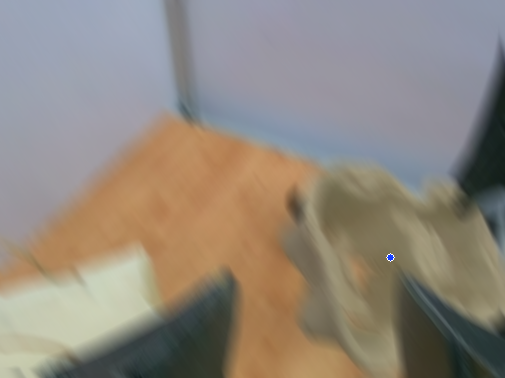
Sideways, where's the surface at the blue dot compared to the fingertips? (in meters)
right: 0.042
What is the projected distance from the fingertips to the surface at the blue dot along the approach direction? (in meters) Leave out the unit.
0.079
